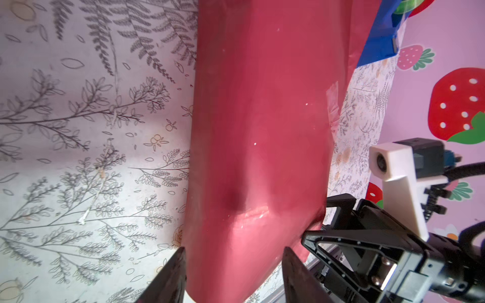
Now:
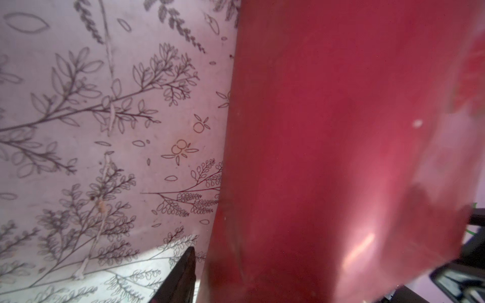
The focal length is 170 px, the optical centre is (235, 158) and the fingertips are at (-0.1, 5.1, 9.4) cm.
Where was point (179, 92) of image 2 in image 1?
[157, 105]
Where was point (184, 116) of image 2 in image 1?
[160, 120]
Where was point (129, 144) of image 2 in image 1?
[123, 135]
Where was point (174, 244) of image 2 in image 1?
[149, 206]
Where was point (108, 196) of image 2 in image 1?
[107, 167]
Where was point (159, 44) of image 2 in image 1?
[146, 77]
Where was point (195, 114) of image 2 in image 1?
[167, 119]
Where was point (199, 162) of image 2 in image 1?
[169, 150]
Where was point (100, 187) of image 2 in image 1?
[102, 161]
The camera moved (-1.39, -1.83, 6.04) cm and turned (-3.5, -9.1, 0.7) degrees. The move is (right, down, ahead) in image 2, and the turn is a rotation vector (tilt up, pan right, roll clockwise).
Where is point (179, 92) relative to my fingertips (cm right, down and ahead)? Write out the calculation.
In image 1: (157, 105)
Lens distortion: small
Without the rotation = (157, 105) rotated by (3.5, 9.1, -0.7) degrees = (186, 98)
Shift in x = 186 - 179 = 7 px, too small to triangulate
Depth by eye: about 8.7 cm
Right of the camera: about -2.8 cm
Down from the camera: about -3.2 cm
From the fingertips = (right, down, depth) - fingertips = (-2.8, -3.2, 8.7) - (-0.1, 5.1, 9.4) = (-2.7, -8.3, -0.7) cm
Between the fingers? no
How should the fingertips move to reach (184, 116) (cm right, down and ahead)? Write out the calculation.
In image 1: (160, 120)
Lens distortion: small
Without the rotation = (160, 120) rotated by (3.5, 9.1, -0.7) degrees = (189, 112)
Shift in x = 189 - 184 = 5 px, too small to triangulate
Depth by eye: about 9.0 cm
Right of the camera = (x - centre x) * depth / focal length = (184 - 235) * 9.0 / 170 = -2.7 cm
Down from the camera = (y - centre y) * depth / focal length = (116 - 158) * 9.0 / 170 = -2.2 cm
From the fingertips = (right, down, depth) - fingertips = (-2.7, -2.2, 9.0) - (-0.1, 5.1, 9.4) = (-2.6, -7.3, -0.4) cm
Between the fingers? no
